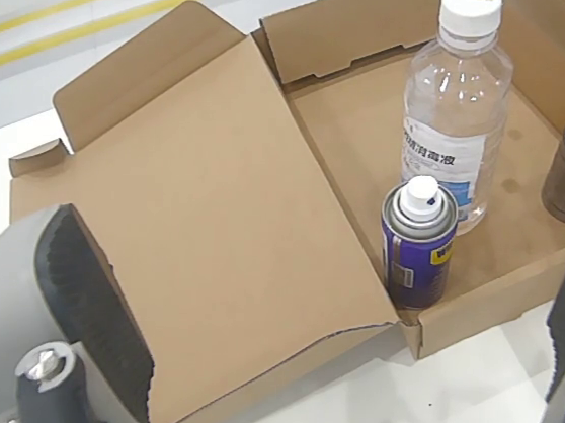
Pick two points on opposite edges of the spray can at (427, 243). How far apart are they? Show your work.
Actual span ≈ 4.0 cm
Edges: (383, 243), (453, 243)
Apparent span = 453 − 383 = 70 px
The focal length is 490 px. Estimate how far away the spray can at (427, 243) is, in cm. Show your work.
Distance from the camera = focal length × actual span / apparent span = 490 × 4.0 / 70 = 28.0 cm
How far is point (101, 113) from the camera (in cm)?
44.7
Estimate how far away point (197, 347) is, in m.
0.31
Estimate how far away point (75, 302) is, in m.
0.10
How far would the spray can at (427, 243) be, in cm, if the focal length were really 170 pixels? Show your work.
Distance from the camera = focal length × actual span / apparent span = 170 × 4.0 / 70 = 9.7 cm
